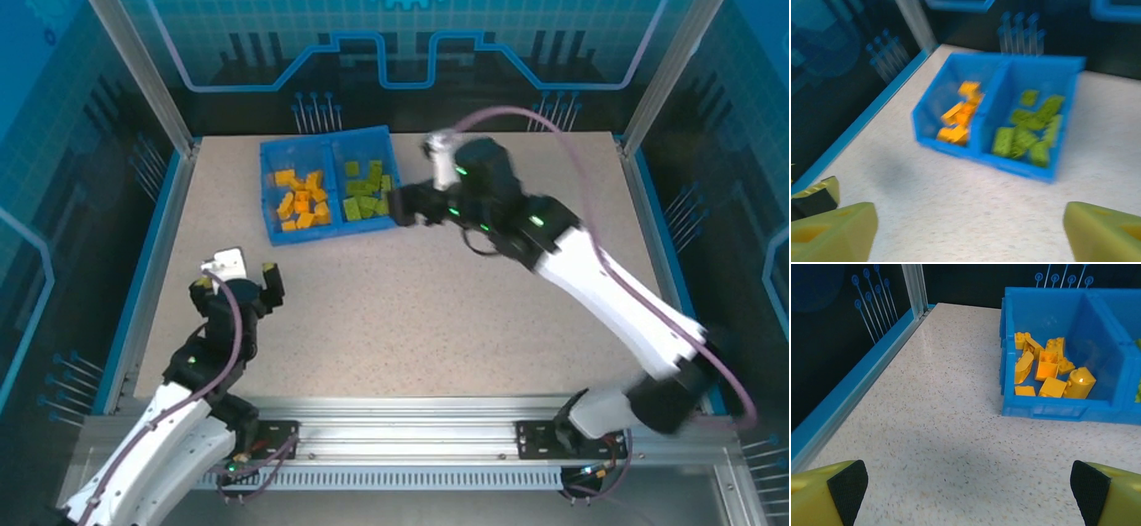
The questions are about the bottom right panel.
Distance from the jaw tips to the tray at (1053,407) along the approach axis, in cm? 18.0 cm.
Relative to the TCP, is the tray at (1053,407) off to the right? yes
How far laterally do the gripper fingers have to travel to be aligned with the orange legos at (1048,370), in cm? It's 13.1 cm right.
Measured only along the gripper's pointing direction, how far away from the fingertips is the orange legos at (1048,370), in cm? Something like 27.0 cm.
